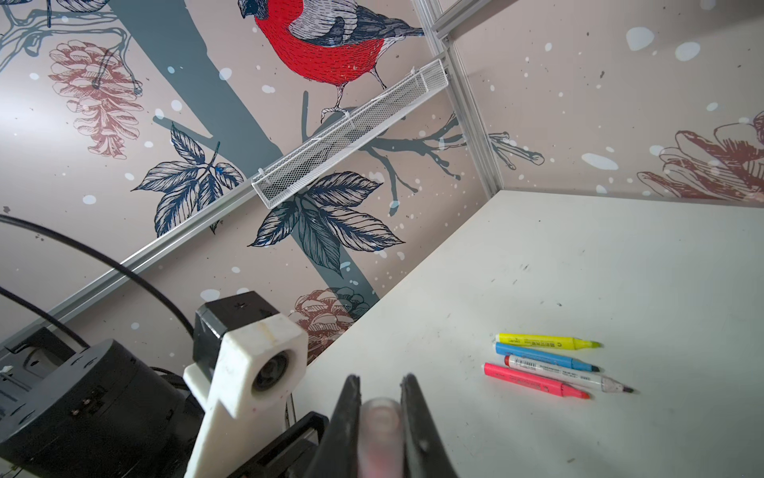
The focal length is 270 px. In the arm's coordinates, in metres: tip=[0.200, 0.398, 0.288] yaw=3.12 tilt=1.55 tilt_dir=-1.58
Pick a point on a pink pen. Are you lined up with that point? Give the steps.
Pink pen: pixel (505, 374)
Where the gripper would land if lowered vertically: (378, 388)
Gap right in the picture ≈ 0.043 m
Gap up in the picture ≈ 0.173 m
Picture right, in the arm's axes = (cos(yaw), sin(yaw)) = (cos(3.12), sin(3.12)) = (-1.000, 0.022)
Picture up, in the arm's axes = (-sin(yaw), cos(yaw)) = (-0.022, -1.000)
Move = gap right * picture right + gap up * picture up = 0.043 * (-1.000, 0.022) + 0.173 * (-0.022, -1.000) = (-0.047, -0.172) m
Goal = tip + move = (0.200, 0.398) + (-0.047, -0.172) = (0.153, 0.226) m
Length of the move = sqrt((-0.047)^2 + (-0.172)^2) = 0.178 m
Lined up (within 0.02 m)? 0.178 >= 0.02, so no
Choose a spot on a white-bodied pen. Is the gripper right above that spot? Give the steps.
White-bodied pen: pixel (569, 375)
Where the gripper would land if lowered vertically: (378, 388)
Gap right in the picture ≈ 0.110 m
Gap up in the picture ≈ 0.145 m
Picture right, in the arm's axes = (cos(yaw), sin(yaw)) = (cos(3.12), sin(3.12)) = (-1.000, 0.022)
Picture up, in the arm's axes = (-sin(yaw), cos(yaw)) = (-0.022, -1.000)
Move = gap right * picture right + gap up * picture up = 0.110 * (-1.000, 0.022) + 0.145 * (-0.022, -1.000) = (-0.113, -0.143) m
Goal = tip + move = (0.200, 0.398) + (-0.113, -0.143) = (0.087, 0.255) m
Length of the move = sqrt((-0.113)^2 + (-0.143)^2) = 0.182 m
Lined up (within 0.02 m)? 0.182 >= 0.02, so no
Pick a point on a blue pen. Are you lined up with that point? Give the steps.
Blue pen: pixel (505, 349)
Where the gripper would land if lowered vertically: (378, 388)
Gap right in the picture ≈ 0.057 m
Gap up in the picture ≈ 0.205 m
Picture right, in the arm's axes = (cos(yaw), sin(yaw)) = (cos(3.12), sin(3.12)) = (-1.000, 0.022)
Picture up, in the arm's axes = (-sin(yaw), cos(yaw)) = (-0.022, -1.000)
Move = gap right * picture right + gap up * picture up = 0.057 * (-1.000, 0.022) + 0.205 * (-0.022, -1.000) = (-0.062, -0.204) m
Goal = tip + move = (0.200, 0.398) + (-0.062, -0.204) = (0.138, 0.194) m
Length of the move = sqrt((-0.062)^2 + (-0.204)^2) = 0.213 m
Lined up (within 0.02 m)? 0.213 >= 0.02, so no
